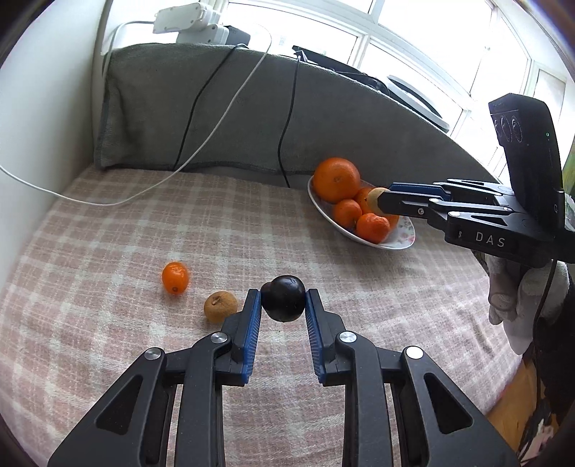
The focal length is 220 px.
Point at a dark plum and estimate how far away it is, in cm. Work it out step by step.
Pixel: (284, 303)
Edge pixels: (283, 275), (283, 322)
Size in pixels = 322 - 275 = 47 px
Real size ≈ 2.6 cm
Distance = focal length · real size / size in pixels = 220 · 2.6 / 47 = 12.2 cm
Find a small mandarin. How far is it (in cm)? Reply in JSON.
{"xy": [175, 277], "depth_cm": 16.0}
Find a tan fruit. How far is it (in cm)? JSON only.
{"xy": [373, 199], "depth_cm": 17.1}
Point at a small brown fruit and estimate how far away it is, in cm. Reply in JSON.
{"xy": [220, 306], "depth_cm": 15.3}
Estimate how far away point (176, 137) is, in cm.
27.6
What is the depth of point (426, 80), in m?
0.826
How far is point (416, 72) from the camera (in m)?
0.796
